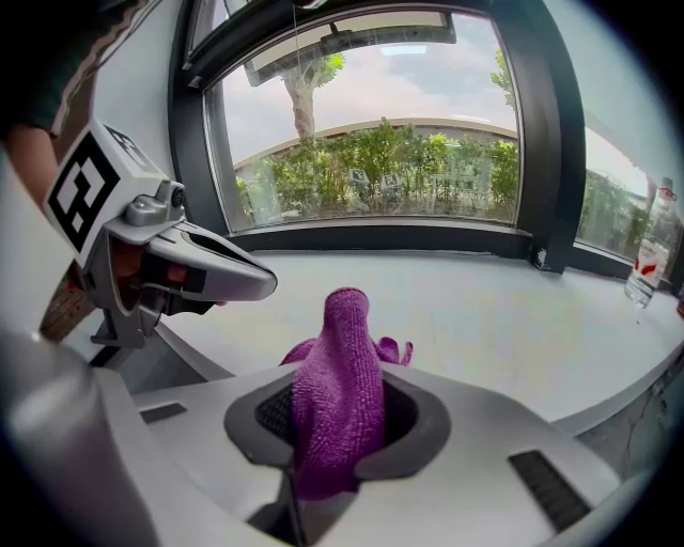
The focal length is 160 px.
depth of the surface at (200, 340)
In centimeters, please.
17.2 centimeters
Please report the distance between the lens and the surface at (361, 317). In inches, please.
3.7 inches
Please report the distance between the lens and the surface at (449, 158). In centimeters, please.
26.1 centimeters
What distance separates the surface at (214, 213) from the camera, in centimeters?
44.4 centimeters
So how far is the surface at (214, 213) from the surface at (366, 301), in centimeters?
61.2 centimeters
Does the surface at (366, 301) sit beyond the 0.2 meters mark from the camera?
No
